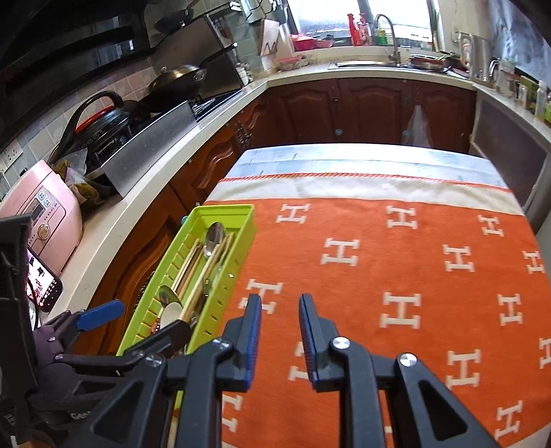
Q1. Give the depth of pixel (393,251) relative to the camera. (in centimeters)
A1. 26.5

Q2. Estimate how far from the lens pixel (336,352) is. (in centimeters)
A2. 7.0

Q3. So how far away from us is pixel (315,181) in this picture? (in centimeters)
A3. 40.7

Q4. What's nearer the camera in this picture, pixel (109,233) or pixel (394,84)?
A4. pixel (109,233)

